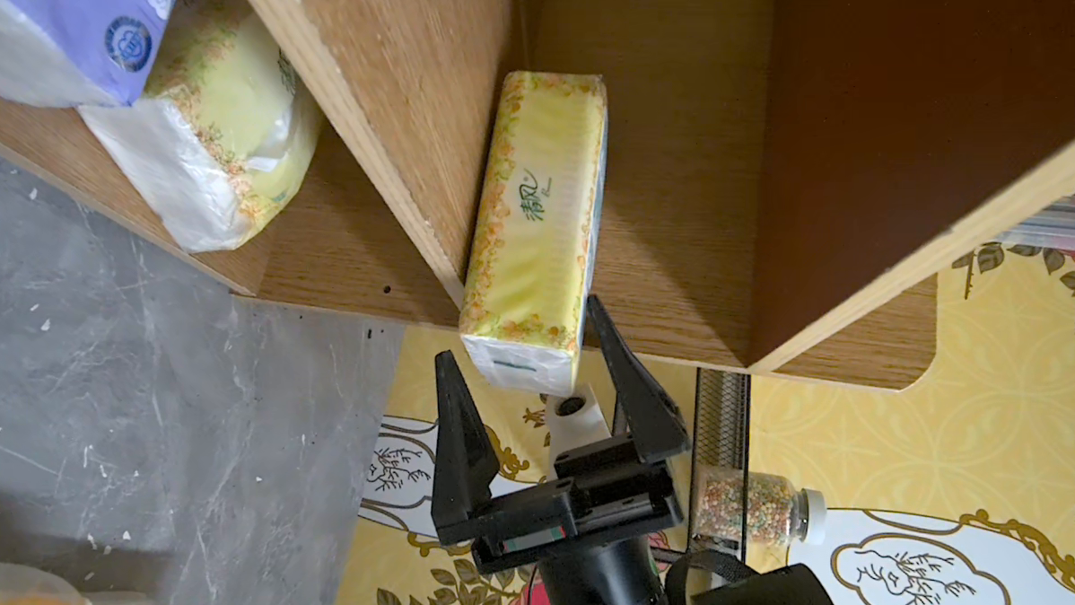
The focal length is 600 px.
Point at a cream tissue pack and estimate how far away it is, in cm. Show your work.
Position in the image: (537, 224)
Edge pixels: (478, 220), (596, 239)
Size in pixels = √((596 - 478)² + (239 - 220)²) = 120 px
Real size ≈ 5.2 cm
Depth = focal length × real size / size in pixels = 600 × 5.2 / 120 = 26.0 cm
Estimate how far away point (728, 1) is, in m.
0.37
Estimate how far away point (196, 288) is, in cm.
35.7
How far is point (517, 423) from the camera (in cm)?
76.0
